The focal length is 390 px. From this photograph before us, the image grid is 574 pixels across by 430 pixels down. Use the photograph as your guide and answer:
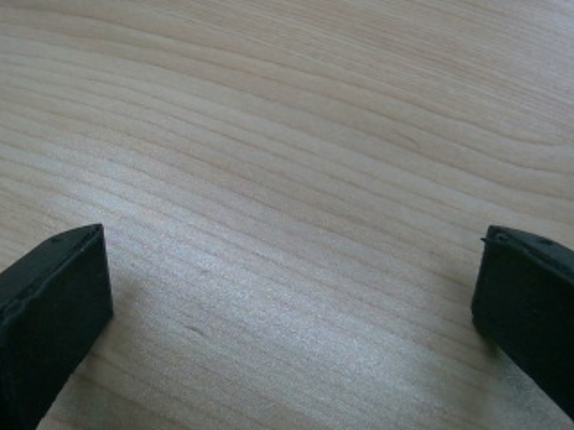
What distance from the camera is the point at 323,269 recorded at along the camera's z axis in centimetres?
10.3

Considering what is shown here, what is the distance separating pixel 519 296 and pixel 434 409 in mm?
34

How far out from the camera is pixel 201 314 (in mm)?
95

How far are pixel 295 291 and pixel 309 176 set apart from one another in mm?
35

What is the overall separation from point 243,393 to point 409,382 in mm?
39

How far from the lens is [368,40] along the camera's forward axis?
144 mm

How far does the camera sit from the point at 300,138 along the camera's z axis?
4.79 inches

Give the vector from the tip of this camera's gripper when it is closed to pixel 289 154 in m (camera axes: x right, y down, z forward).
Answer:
(0.001, -0.025, 0.006)

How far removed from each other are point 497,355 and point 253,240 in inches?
2.57

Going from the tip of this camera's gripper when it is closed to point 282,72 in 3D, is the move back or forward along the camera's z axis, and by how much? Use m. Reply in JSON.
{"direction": "forward", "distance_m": 0.021}

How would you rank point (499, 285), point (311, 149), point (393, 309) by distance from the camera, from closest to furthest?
1. point (499, 285)
2. point (393, 309)
3. point (311, 149)

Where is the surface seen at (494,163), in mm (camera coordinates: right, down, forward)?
(62, -15, 122)

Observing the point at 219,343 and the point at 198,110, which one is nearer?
the point at 219,343

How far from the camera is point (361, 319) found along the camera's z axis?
98 mm

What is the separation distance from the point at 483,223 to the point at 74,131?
0.125 m

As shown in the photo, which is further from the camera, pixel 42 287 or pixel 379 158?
pixel 379 158

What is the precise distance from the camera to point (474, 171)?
0.120 metres

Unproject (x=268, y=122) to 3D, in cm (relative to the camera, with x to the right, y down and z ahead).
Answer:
(-0.6, -2.9, 12.4)

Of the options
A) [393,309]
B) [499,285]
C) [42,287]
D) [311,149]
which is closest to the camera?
[42,287]

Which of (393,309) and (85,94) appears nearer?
(393,309)

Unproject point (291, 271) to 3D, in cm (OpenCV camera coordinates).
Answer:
(0.1, 1.5, 10.2)

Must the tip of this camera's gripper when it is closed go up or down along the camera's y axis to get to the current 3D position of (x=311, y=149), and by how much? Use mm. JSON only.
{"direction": "up", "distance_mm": 26}

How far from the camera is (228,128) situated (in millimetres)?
122

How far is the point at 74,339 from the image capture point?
0.068 meters

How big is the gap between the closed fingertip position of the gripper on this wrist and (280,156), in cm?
2.5

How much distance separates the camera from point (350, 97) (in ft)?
0.428

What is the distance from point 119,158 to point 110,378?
0.063 meters
